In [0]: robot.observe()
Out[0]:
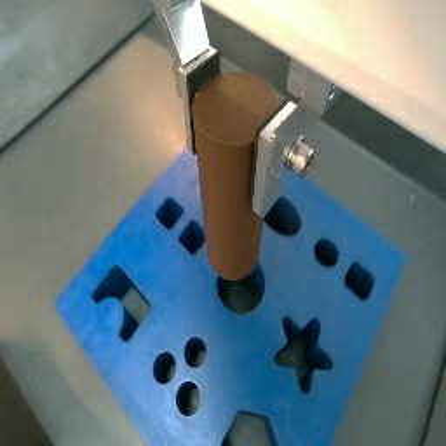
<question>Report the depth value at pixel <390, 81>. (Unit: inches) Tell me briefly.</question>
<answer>Somewhere near 2.6 inches.</answer>
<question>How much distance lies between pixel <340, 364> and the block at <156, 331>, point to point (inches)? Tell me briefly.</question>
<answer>I get 5.9 inches.</answer>
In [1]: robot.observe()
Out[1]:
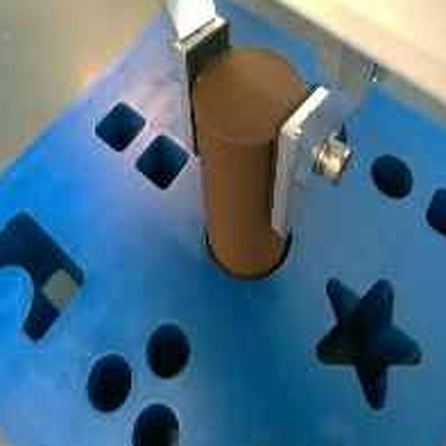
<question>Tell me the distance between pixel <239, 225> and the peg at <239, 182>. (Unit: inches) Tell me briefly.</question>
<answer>Roughly 0.7 inches.</answer>
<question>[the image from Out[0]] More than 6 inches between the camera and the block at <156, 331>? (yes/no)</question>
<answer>yes</answer>
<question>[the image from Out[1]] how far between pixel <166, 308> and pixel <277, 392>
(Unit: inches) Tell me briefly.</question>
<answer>Just about 2.2 inches.</answer>
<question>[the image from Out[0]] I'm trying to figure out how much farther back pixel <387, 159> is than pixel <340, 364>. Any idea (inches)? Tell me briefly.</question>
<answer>Estimated 4.9 inches.</answer>
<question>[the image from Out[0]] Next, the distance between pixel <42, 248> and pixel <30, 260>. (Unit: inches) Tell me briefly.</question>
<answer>About 0.6 inches apart.</answer>
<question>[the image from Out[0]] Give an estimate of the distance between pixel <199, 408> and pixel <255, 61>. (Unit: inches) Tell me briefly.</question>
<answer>approx 13.9 inches</answer>
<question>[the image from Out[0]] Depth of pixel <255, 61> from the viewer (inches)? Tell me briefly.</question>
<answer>I'd say 15.8 inches.</answer>
